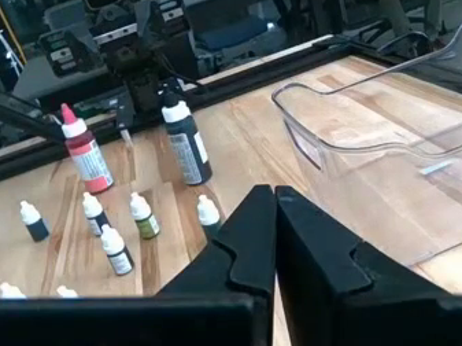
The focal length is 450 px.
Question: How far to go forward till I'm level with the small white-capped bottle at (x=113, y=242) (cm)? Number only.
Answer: 23.3

